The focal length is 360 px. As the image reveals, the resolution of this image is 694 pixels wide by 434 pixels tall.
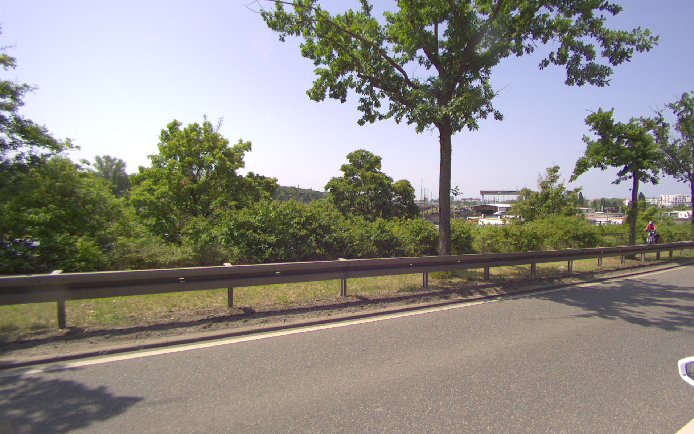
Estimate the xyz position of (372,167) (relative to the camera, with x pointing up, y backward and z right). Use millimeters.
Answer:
(2481, -18777, 1331)

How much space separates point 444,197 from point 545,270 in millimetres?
4217

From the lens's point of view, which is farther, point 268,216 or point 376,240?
point 376,240

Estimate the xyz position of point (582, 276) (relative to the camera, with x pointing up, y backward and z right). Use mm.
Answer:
(-1545, -9567, 6350)

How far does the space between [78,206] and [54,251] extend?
148cm

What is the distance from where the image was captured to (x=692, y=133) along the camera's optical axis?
22.1 m

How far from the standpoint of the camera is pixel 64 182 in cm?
821

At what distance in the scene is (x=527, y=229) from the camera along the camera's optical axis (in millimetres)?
16306

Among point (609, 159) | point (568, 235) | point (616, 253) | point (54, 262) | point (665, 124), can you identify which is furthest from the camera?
point (665, 124)

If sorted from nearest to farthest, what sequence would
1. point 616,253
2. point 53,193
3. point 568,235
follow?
1. point 53,193
2. point 616,253
3. point 568,235

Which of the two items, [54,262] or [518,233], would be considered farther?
[518,233]

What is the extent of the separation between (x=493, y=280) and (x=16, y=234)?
9975 mm

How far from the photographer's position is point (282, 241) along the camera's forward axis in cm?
977

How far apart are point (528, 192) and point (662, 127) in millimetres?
8344

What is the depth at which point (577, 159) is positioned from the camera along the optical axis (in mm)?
15479

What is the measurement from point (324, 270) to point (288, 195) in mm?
5289

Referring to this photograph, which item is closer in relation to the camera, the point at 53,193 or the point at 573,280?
the point at 53,193

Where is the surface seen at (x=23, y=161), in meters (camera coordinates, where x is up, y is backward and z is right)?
(1.33, -8.97, -8.06)

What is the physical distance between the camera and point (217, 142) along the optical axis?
10.8m

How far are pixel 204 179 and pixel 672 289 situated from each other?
43.0 ft

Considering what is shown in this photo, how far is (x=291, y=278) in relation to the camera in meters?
5.48

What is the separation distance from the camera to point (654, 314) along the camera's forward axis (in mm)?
5961

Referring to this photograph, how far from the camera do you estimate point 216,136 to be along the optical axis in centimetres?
1133
